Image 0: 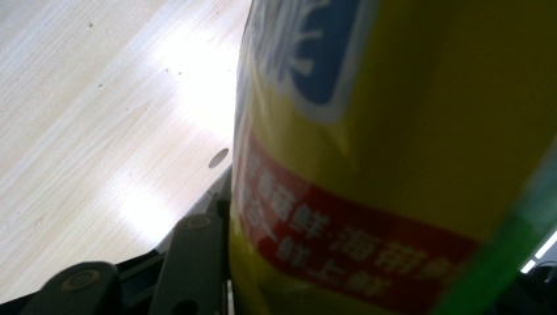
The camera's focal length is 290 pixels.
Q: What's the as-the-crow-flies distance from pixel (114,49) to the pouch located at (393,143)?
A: 22.2cm.
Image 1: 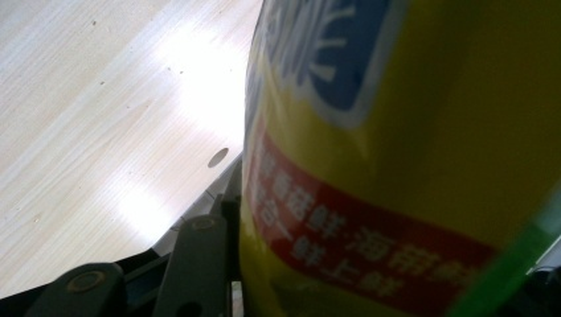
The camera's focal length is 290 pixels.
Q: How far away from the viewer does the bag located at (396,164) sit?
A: 5.1cm.
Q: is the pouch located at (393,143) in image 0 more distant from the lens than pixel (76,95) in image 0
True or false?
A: False.
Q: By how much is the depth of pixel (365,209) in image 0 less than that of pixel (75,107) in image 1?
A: 16.8cm.
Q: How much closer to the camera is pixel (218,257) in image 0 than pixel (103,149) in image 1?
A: 21.3cm.
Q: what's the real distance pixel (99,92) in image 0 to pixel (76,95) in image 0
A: 1.6cm.
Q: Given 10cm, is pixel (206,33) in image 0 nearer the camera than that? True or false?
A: False.
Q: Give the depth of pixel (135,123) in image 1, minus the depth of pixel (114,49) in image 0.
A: 8.2cm.
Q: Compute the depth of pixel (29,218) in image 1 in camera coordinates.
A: 27.8cm.
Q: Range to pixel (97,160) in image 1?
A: 29.0cm.
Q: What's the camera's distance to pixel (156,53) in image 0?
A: 23.7cm.
